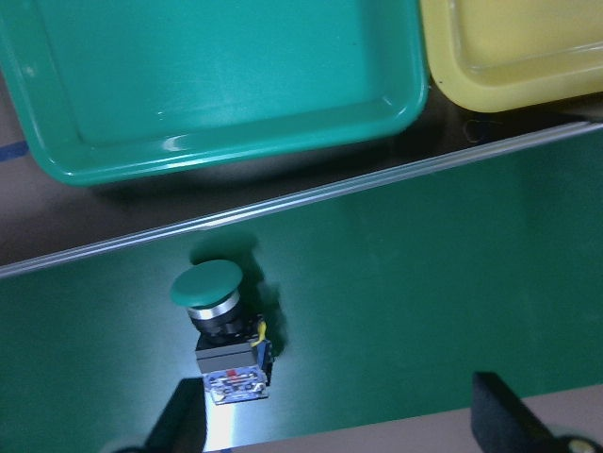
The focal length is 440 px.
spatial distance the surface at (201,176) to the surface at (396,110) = 136 mm.
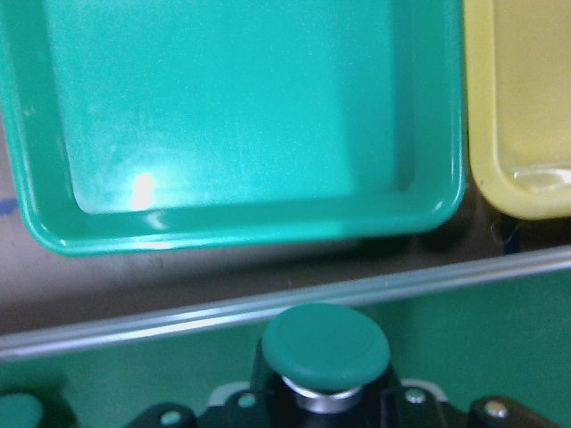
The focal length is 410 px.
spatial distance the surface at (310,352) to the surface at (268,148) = 159 mm.
